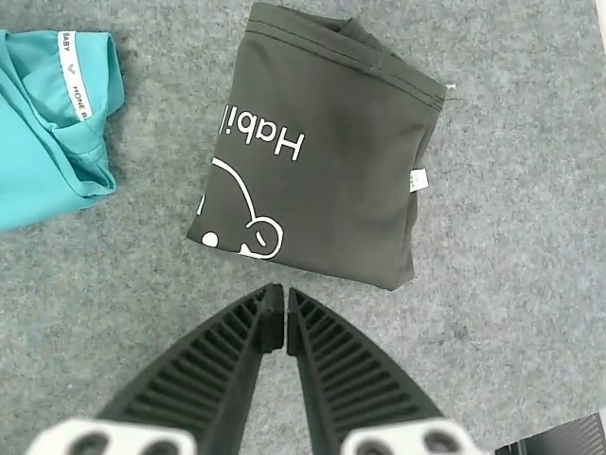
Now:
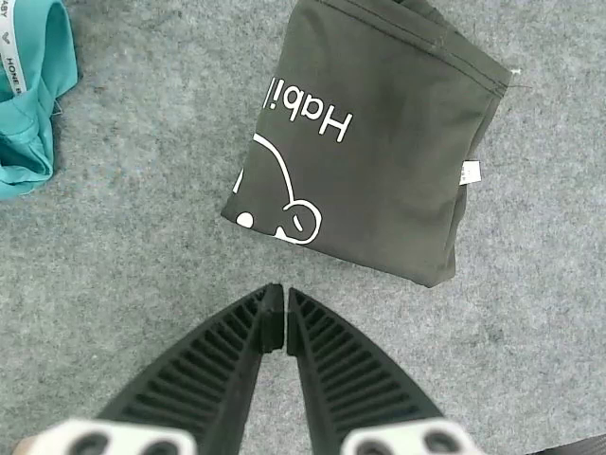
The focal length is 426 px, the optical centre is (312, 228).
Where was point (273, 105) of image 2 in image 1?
[228, 130]
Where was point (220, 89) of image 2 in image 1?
[178, 119]
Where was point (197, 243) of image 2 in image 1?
[166, 266]
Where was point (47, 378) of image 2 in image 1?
[23, 412]
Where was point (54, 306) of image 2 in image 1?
[27, 339]
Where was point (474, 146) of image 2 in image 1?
[420, 156]
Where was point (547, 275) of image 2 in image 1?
[503, 271]
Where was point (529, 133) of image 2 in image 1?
[471, 141]
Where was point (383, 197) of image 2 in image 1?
[339, 208]
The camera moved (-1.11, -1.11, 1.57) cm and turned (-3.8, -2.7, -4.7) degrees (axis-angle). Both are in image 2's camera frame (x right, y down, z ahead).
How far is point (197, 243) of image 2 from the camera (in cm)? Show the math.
In image 1: (166, 266)
Lens distortion: small
Corrected for the turn = (166, 266) rotated by (3.8, 2.7, 4.7) degrees = (187, 226)
Shift in y = 226 - 243 = -17 px
Pixels from centre = 226 - 228 = -2 px
Depth = (focal length * move down - pixels from centre * move ahead) / shift = (426 * (-1.11) - (-2) * 1.57) / (-17) = (-472.86 - (-3.14)) / (-17) = -469.72 / (-17) = 27.6 cm
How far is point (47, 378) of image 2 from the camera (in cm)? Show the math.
In image 1: (23, 412)
Lens distortion: small
Corrected for the turn = (23, 412) rotated by (3.8, 2.7, 4.7) degrees = (46, 353)
Shift in y = 353 - 378 = -25 px
Pixels from centre = 353 - 228 = 125 px
Depth = (focal length * move down - pixels from centre * move ahead) / shift = (426 * (-1.11) - 125 * 1.57) / (-25) = (-472.86 - 196.25) / (-25) = -669.11 / (-25) = 26.8 cm
